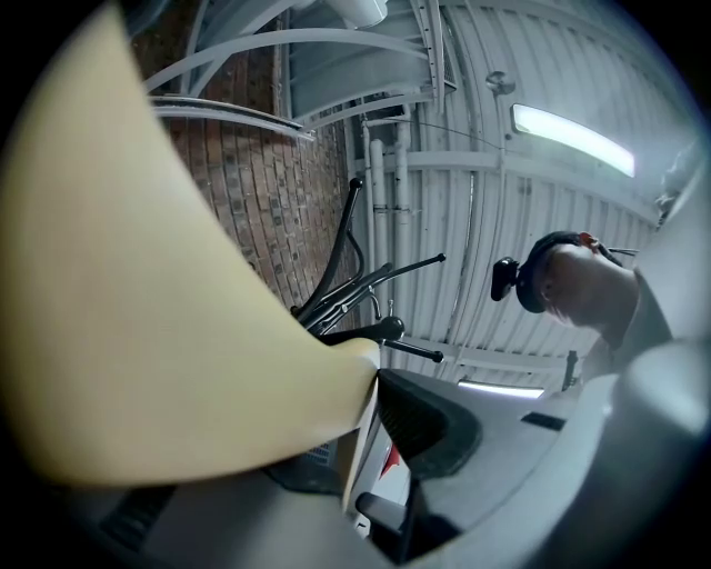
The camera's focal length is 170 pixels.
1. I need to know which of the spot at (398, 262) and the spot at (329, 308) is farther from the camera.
Of the two, the spot at (398, 262) and the spot at (329, 308), the farther is the spot at (398, 262).
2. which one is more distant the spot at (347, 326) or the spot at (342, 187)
Of the two, the spot at (347, 326) and the spot at (342, 187), the farther is the spot at (347, 326).
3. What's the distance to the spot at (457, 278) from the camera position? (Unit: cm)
The spot at (457, 278) has a depth from the camera of 151.0 centimeters.
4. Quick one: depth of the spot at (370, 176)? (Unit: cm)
Looking through the camera, the spot at (370, 176) is about 105.7 centimeters away.
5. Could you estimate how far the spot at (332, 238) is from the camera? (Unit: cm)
The camera is separated from the spot at (332, 238) by 110.9 centimeters.
